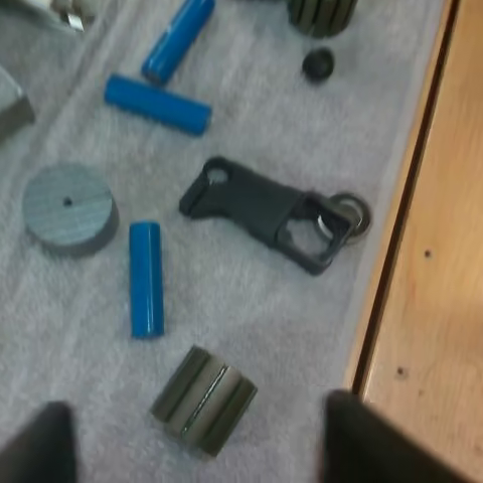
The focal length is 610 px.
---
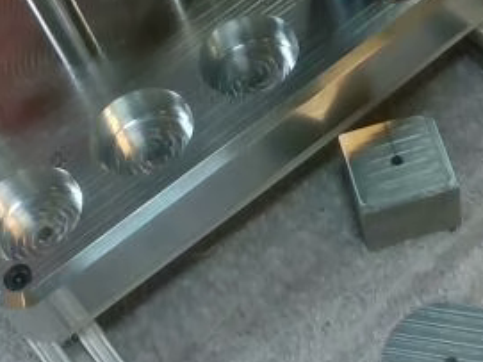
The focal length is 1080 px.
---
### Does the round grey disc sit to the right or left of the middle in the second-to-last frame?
Left

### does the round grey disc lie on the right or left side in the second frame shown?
Right

